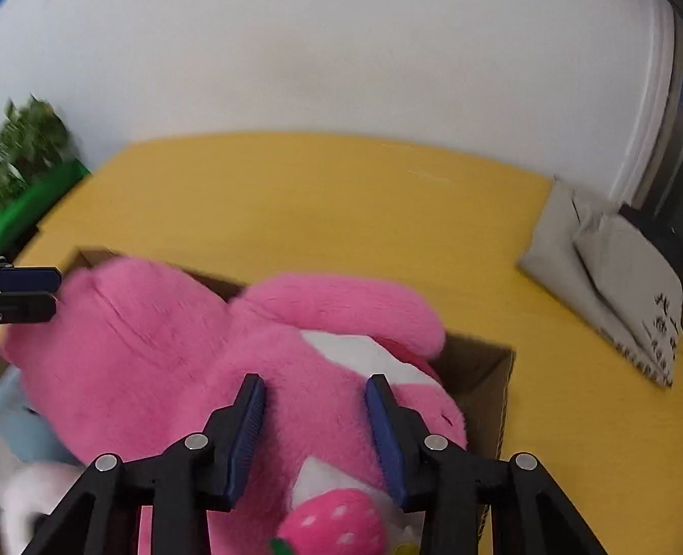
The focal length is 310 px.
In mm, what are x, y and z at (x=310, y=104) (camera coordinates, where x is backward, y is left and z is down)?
(-601, 58, -374)

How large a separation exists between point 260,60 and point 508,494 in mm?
736

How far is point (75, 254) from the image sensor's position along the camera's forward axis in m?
0.275

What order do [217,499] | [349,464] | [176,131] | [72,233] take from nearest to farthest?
1. [217,499]
2. [349,464]
3. [72,233]
4. [176,131]

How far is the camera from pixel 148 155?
0.671 m

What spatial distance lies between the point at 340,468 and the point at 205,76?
780 mm

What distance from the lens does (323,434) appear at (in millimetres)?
101

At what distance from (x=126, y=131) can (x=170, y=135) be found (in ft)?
0.573

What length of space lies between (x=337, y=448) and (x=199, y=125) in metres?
0.809

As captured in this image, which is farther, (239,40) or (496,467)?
(239,40)

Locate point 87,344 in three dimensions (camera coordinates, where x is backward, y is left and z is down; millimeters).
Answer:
(-141, 154, 38)

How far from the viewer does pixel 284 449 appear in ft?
0.321

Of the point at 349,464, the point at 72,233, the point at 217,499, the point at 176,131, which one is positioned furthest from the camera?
the point at 176,131

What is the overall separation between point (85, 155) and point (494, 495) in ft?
4.153

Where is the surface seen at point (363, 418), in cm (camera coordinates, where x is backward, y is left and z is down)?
(-10.7, -0.9, 5.1)

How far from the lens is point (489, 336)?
0.322 m

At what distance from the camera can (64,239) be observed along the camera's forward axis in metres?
0.468

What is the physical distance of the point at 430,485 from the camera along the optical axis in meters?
0.066

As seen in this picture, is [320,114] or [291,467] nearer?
[291,467]

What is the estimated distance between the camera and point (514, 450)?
0.781 ft

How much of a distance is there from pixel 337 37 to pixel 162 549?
2.242 feet

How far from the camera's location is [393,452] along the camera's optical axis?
0.079 meters

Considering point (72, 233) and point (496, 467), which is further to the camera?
point (72, 233)
